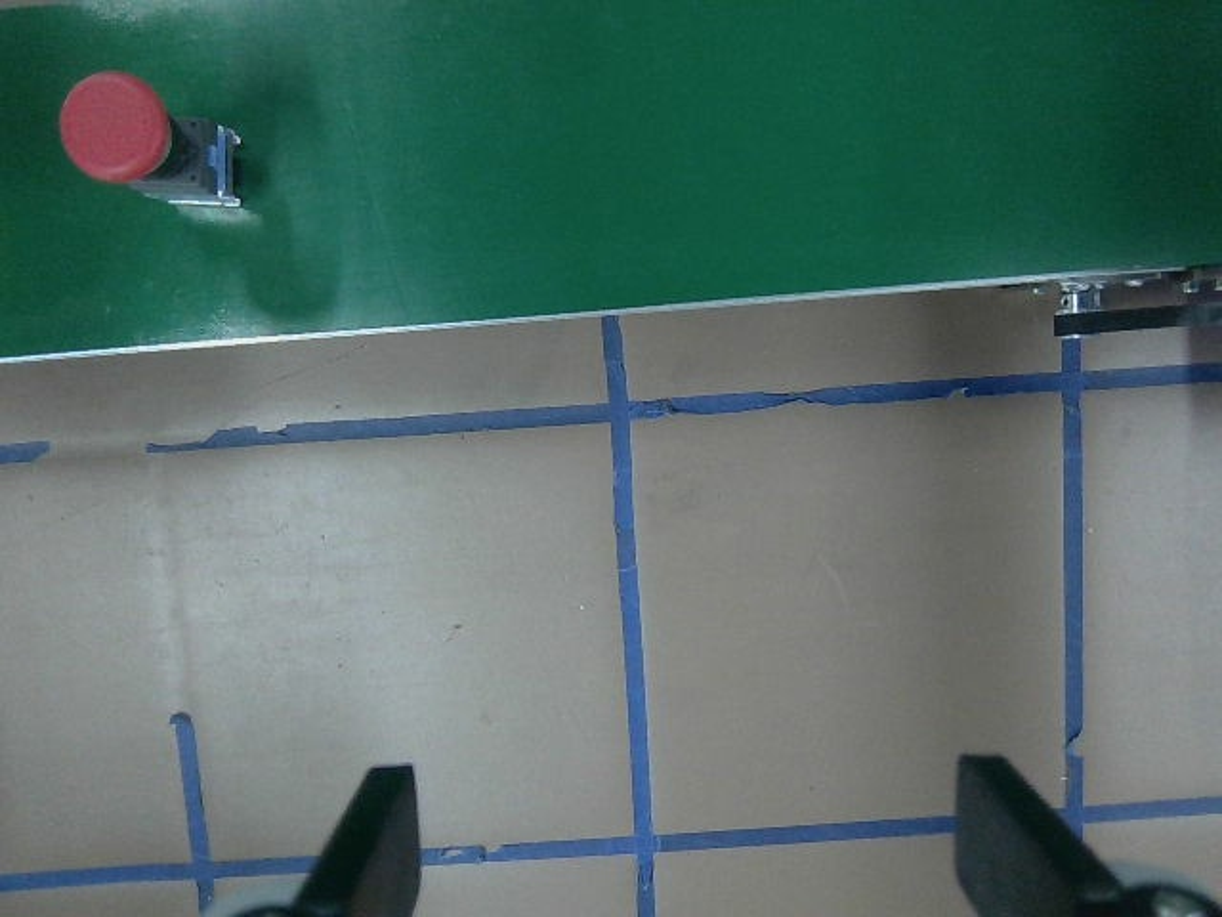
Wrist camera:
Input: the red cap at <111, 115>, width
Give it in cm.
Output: Probably around 4 cm.
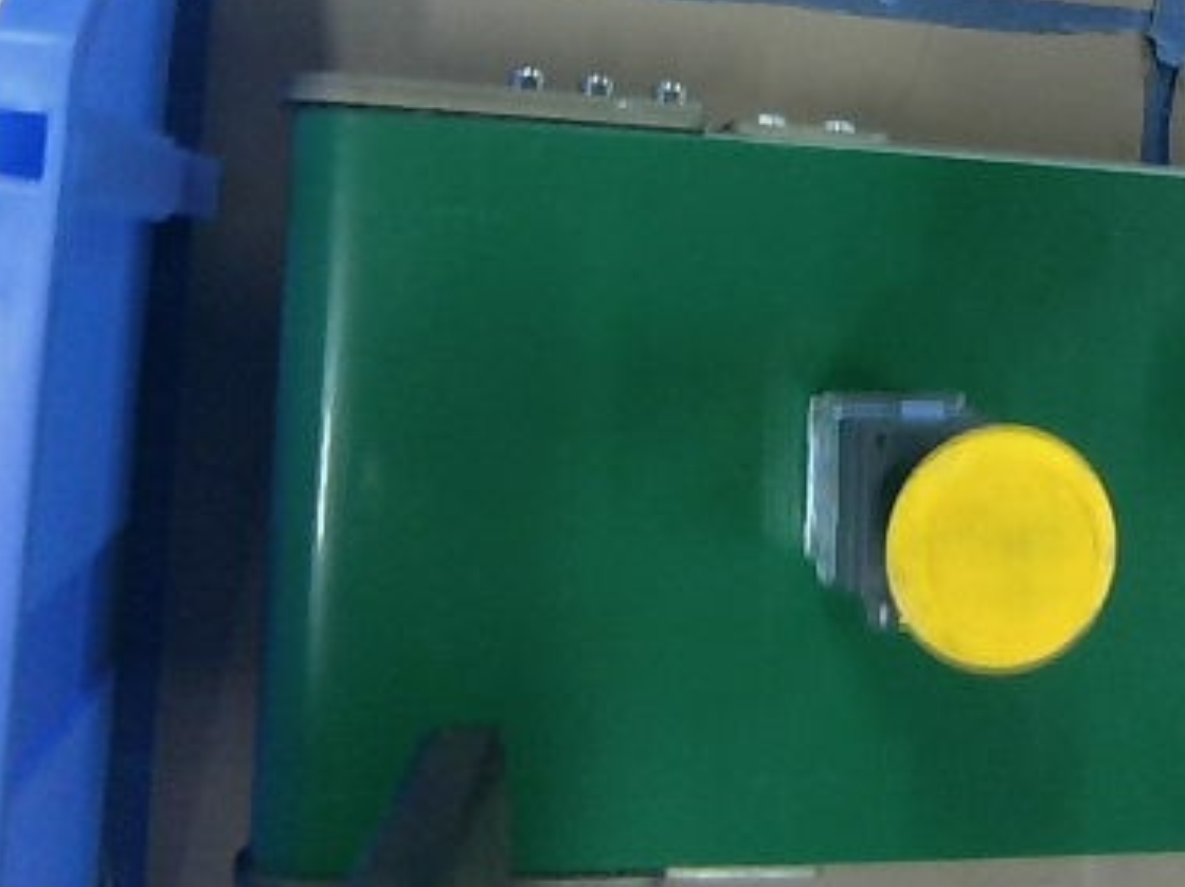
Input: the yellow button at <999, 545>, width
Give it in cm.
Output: Probably around 4 cm.
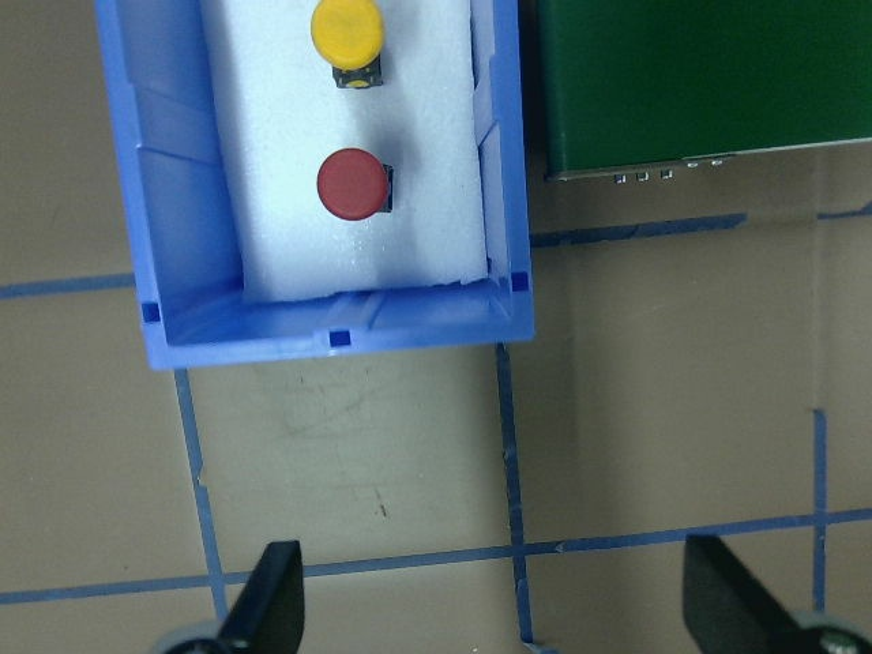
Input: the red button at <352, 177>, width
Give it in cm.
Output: Probably around 4 cm.
